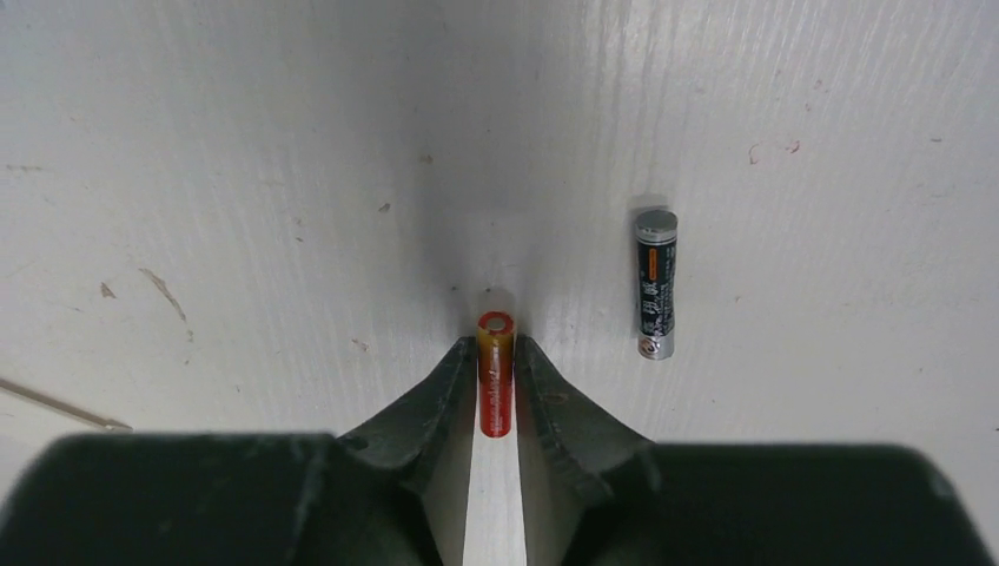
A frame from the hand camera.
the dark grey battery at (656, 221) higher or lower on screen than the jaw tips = higher
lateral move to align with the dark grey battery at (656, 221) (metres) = 0.04 right
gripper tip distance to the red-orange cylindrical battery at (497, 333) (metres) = 0.01
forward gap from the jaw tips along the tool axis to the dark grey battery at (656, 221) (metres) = 0.01
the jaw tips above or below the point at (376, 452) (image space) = above
